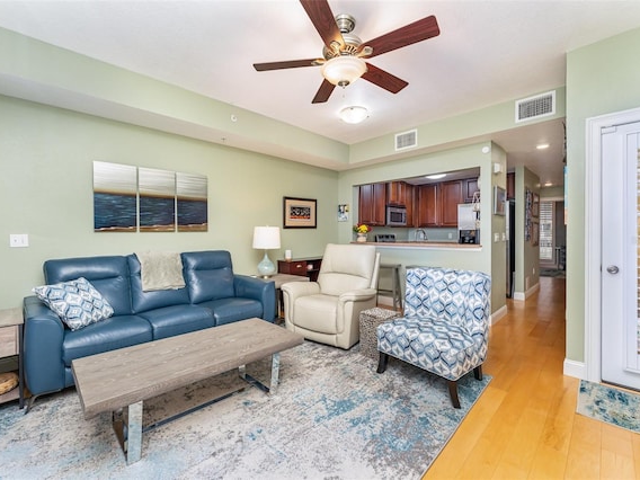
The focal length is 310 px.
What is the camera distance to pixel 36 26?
2151 mm

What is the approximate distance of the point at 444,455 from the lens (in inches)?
67.4

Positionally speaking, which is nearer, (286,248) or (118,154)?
(118,154)

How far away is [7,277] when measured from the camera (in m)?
2.55

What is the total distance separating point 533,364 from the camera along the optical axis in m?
2.88

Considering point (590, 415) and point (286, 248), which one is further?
point (286, 248)

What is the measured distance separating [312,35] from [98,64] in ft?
6.01

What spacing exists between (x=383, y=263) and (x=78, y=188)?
13.1 ft

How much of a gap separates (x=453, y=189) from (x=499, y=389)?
16.2 ft

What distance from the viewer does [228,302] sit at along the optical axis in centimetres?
322

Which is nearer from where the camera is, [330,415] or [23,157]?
[330,415]

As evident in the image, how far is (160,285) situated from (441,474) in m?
2.74

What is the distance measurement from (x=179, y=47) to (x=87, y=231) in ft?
6.33

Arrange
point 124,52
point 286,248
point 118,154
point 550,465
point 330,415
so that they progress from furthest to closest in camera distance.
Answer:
point 286,248, point 118,154, point 124,52, point 330,415, point 550,465

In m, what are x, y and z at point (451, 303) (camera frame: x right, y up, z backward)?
(1.09, -0.53, -2.65)

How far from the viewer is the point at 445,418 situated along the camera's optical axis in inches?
80.5

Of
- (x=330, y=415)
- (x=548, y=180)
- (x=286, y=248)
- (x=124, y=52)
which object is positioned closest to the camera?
(x=330, y=415)

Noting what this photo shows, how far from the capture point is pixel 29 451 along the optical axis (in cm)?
168

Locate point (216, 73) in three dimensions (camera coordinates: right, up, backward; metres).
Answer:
(-0.94, 1.51, -2.81)

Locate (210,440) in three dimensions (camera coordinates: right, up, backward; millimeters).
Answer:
(-638, -1157, -1789)

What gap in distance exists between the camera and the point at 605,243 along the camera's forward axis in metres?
2.46

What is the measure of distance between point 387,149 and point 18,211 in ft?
13.8

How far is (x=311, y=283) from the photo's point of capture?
3770mm
